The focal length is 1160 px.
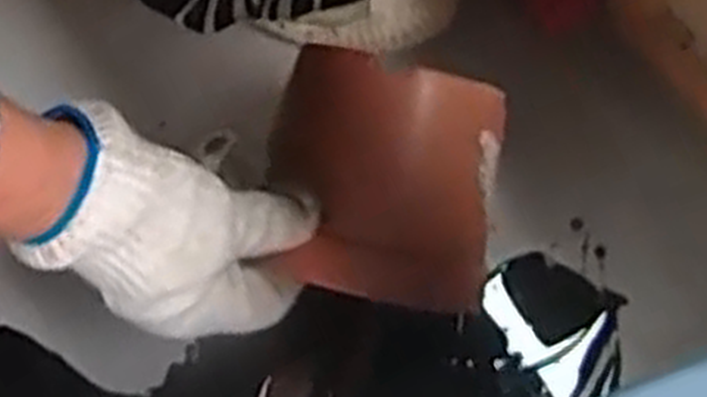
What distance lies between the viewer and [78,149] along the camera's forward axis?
1.351ft

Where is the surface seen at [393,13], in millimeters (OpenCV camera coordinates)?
(21, -97, 607)

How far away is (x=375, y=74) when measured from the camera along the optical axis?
0.503 metres

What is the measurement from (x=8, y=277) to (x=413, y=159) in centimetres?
22.9

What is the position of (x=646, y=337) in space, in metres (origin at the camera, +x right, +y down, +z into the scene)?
(0.151, 0.072, 0.596)

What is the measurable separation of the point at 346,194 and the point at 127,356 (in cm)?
16.3

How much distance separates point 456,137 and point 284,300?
0.104 meters

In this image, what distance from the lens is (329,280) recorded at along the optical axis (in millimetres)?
491

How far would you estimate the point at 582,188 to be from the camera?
2.009ft

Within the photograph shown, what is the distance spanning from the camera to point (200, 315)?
460 millimetres

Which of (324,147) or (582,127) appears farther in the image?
(582,127)

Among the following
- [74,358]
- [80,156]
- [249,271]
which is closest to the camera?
[80,156]

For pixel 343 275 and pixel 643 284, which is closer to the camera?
pixel 343 275

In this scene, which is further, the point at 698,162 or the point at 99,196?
the point at 698,162

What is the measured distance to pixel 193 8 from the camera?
0.529m

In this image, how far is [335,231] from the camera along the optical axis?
1.645ft

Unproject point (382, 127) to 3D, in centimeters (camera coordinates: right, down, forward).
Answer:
(1.3, -3.1, 50.4)

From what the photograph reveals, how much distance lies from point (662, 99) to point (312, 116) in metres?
0.222

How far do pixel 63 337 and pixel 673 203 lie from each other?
0.326 m

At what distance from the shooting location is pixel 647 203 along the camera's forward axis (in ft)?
2.016

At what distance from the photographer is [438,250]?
506mm

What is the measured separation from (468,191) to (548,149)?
12.1 cm

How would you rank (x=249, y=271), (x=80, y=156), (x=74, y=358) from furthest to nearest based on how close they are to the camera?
(x=74, y=358) > (x=249, y=271) > (x=80, y=156)
